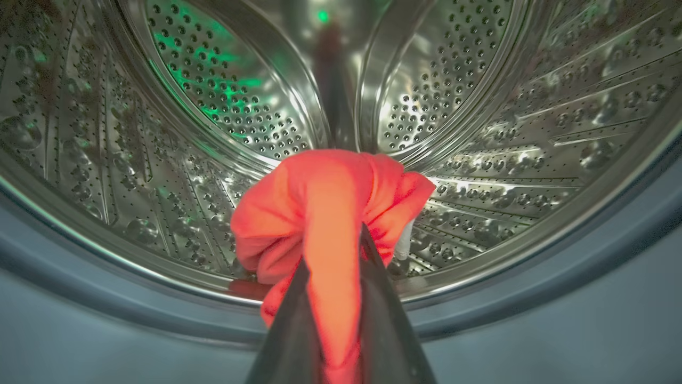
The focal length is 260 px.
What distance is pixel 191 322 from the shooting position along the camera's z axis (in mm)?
163

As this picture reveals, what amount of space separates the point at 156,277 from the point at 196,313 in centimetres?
3.6

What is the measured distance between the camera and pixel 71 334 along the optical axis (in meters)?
0.120

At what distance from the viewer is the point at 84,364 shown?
0.117m

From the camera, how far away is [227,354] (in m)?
0.157

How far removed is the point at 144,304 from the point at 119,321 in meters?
0.017

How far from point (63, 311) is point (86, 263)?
0.095 ft

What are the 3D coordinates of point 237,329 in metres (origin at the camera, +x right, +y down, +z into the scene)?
(-0.070, 0.095, 0.170)

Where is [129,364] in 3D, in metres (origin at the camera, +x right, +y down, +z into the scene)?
(-0.112, 0.094, 0.129)

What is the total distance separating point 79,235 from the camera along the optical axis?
0.481 feet

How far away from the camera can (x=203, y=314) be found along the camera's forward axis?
17.0 centimetres

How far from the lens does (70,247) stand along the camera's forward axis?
13.9cm

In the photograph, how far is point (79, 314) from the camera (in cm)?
12.7
